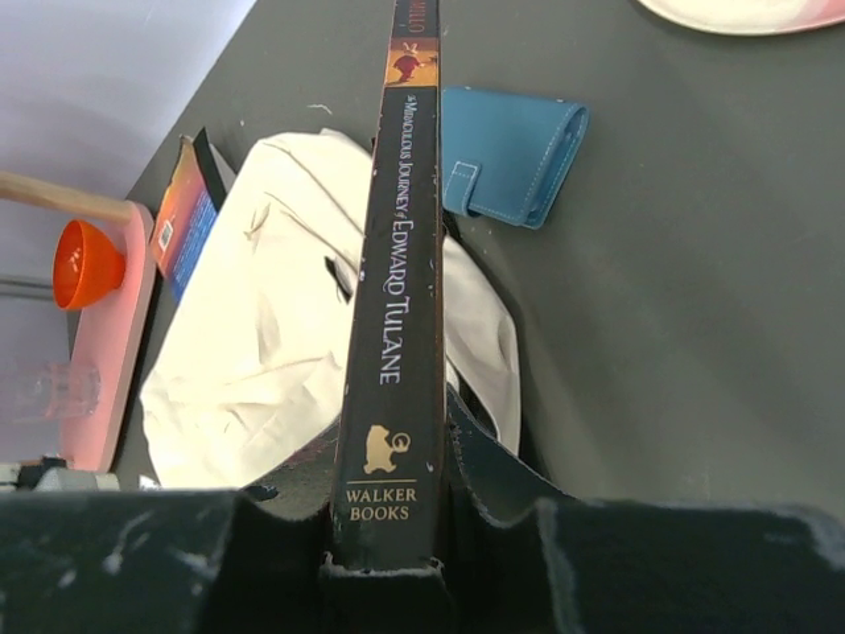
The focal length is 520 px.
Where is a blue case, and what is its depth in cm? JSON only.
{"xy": [511, 145], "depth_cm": 30.7}
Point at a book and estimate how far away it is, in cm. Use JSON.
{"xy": [388, 462], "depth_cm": 7.2}
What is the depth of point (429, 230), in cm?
9.8
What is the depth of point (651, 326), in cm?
26.8
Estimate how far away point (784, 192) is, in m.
0.236
